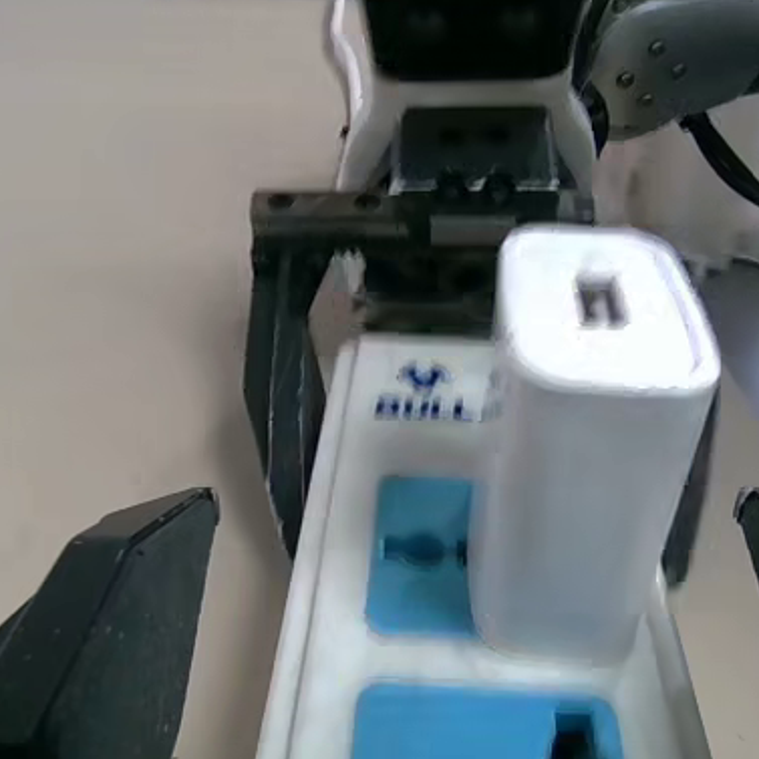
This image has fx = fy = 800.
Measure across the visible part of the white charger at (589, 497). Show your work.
True size ≈ 6.2 cm
Opposite edges: (572, 656), (618, 230)
Size in pixels = √((618 - 572)² + (656 - 230)²) = 428 px
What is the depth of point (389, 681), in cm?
11.4
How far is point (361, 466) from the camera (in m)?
0.148
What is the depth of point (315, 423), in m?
0.176
